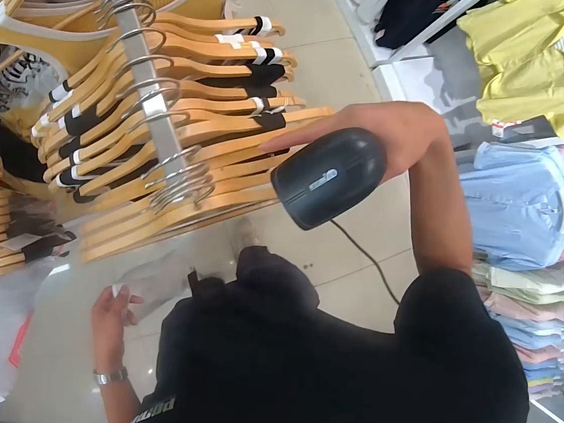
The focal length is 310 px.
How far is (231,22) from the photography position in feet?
1.147

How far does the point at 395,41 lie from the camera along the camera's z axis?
1.177m

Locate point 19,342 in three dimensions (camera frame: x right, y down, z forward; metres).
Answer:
(-0.535, 0.279, 0.427)

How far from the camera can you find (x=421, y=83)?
51.02 inches

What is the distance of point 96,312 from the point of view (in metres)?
0.419

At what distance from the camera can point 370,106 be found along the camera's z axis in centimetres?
27.0

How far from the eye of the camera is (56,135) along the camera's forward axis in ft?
1.060

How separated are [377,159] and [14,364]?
74.1 cm

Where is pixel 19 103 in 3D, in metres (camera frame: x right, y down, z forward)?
(-0.541, -0.243, 0.448)

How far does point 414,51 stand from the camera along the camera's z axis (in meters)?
1.237

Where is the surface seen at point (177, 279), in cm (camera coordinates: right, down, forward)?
(-25.0, 16.6, 70.5)

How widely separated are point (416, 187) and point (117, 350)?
0.491 m

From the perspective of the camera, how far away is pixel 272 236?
136.1 centimetres

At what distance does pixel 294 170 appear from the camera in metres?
0.266
